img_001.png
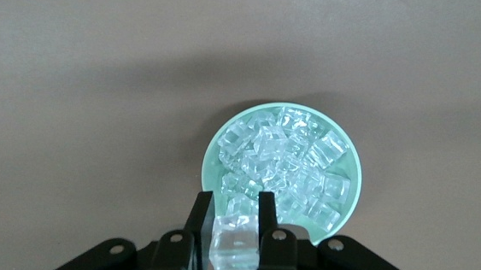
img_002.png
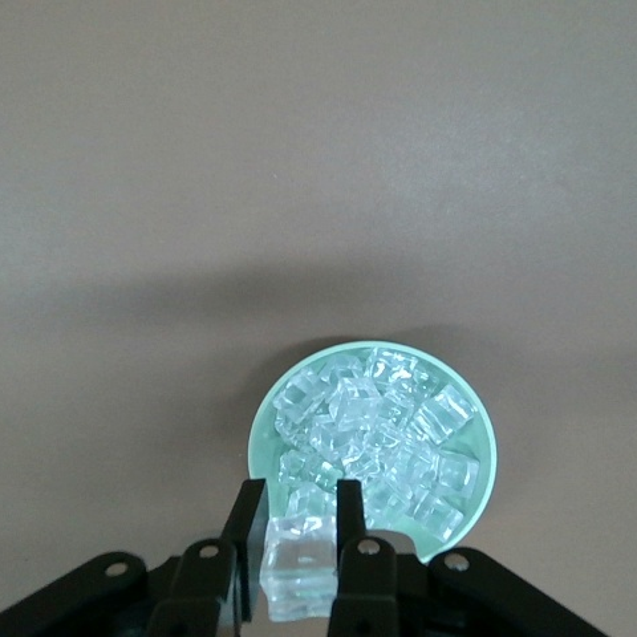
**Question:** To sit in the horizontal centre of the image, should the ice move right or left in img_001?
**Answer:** left

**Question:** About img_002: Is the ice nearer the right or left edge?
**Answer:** right

